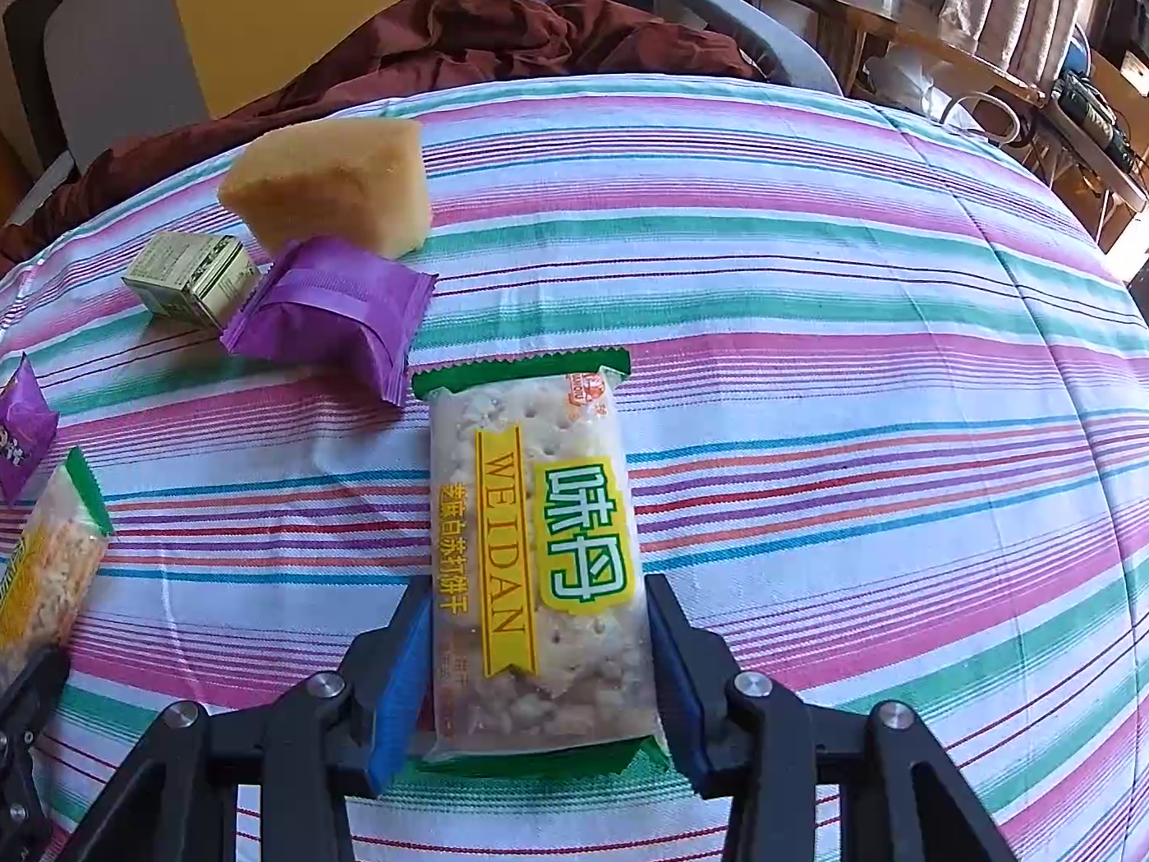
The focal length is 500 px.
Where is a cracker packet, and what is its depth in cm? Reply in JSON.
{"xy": [540, 619], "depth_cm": 10.3}
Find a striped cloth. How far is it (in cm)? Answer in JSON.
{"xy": [914, 463], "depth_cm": 12.9}
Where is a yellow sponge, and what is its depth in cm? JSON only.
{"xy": [348, 178], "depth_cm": 13.7}
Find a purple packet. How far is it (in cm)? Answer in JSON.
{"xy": [330, 301], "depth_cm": 13.4}
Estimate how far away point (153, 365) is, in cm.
17.5
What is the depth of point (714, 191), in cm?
18.9
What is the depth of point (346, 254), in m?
0.145
